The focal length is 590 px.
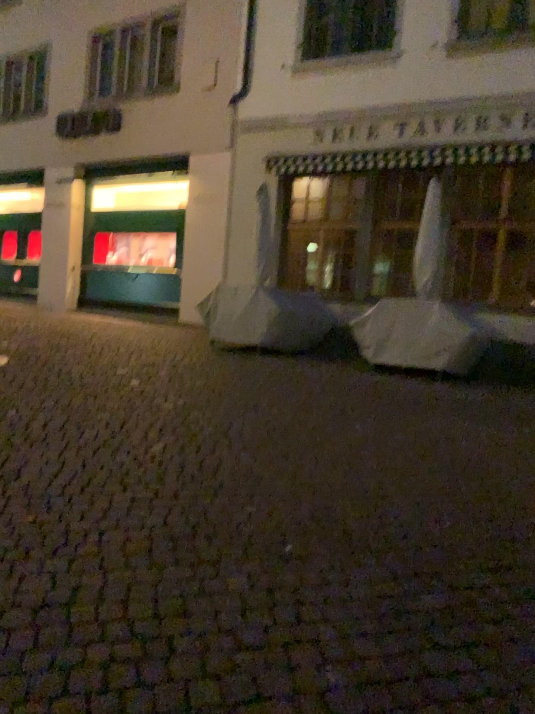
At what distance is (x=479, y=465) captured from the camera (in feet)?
12.5

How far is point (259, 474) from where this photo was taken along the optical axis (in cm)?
345

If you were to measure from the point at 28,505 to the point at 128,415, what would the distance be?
153cm

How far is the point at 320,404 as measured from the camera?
182 inches

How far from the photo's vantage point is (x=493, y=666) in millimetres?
1923

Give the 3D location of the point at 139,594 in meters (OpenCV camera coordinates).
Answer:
(-0.48, 0.93, 2.25)

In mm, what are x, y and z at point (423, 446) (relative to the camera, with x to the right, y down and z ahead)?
(1063, 656, 4016)

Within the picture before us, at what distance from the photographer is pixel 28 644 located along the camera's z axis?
1.90m

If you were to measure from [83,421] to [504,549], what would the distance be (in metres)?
2.90

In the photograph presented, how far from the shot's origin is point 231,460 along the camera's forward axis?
11.8 feet

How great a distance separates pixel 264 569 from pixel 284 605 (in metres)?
0.27

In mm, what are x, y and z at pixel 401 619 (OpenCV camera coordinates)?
(502, 1004, 2209)

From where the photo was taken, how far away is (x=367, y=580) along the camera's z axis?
249 cm

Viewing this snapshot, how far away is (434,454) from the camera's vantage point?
3.91 m

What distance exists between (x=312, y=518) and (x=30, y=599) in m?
1.40

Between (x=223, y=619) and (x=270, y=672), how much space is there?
1.13ft

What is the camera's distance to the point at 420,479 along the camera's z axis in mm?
3557
